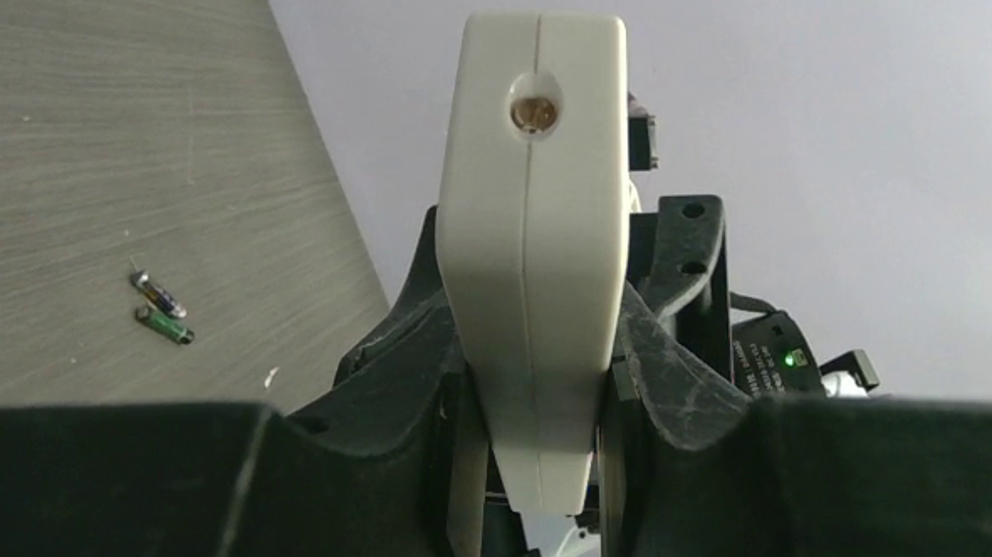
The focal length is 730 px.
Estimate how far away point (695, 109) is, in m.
0.83
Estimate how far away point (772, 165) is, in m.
0.83
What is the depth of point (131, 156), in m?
0.51
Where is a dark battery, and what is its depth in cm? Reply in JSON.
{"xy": [148, 287], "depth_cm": 47.7}
